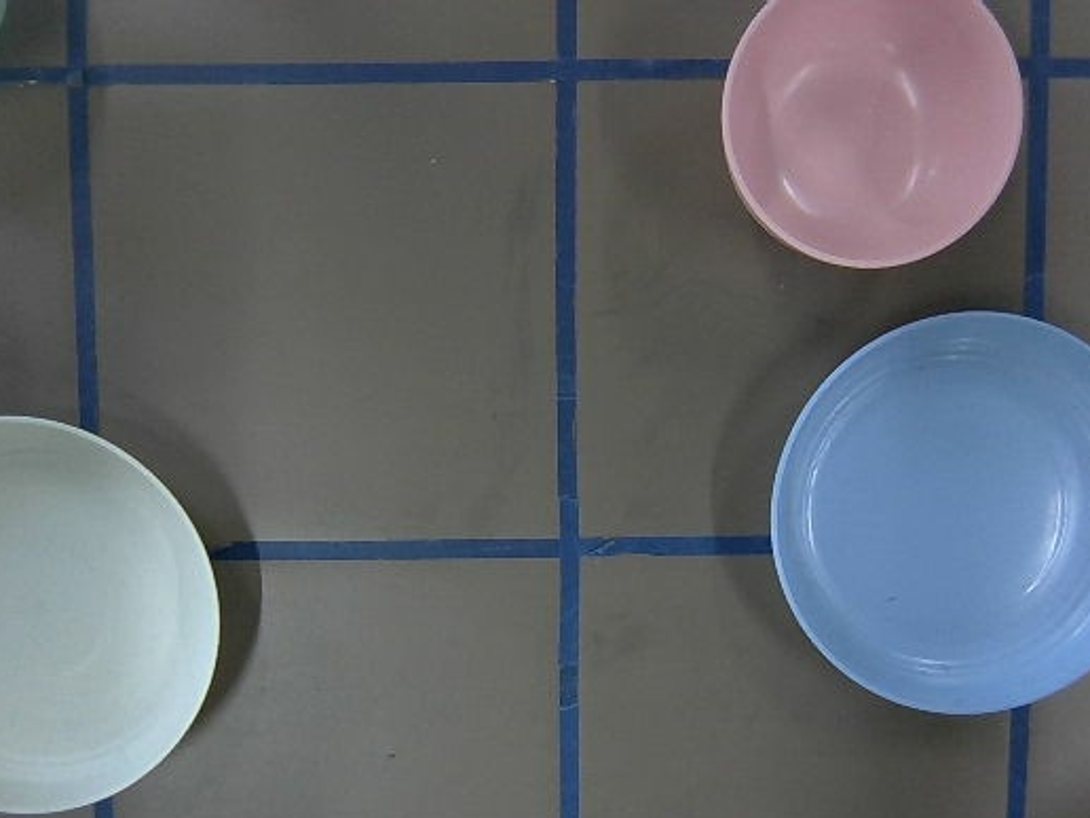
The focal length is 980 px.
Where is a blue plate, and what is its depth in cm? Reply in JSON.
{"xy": [972, 510], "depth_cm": 50.8}
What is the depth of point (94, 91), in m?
0.49
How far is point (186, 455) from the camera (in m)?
0.51
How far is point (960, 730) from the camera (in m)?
0.52
